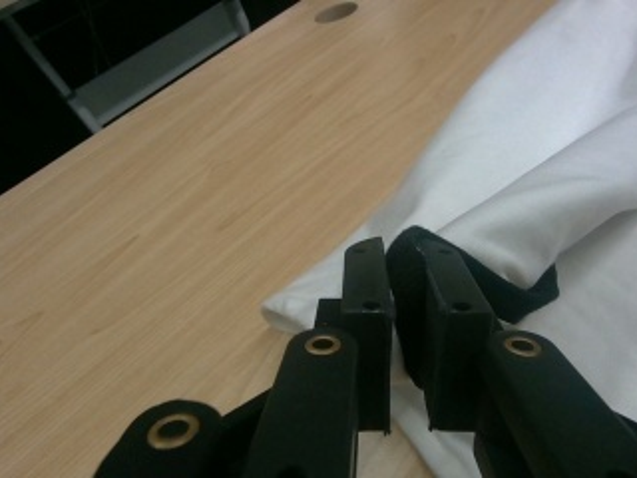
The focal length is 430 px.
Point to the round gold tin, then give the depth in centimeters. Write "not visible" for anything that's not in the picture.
not visible
Measured from the camera, is the spot at (98, 124) farther than the cloth @ (632, 150)? Yes or no? Write "not visible" for anything that's not in the picture.
yes
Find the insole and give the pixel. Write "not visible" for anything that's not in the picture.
not visible
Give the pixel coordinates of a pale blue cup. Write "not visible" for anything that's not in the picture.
not visible
Guess how far the spot at (512, 86) is from the lens. [centimeters] Number only.
19.7
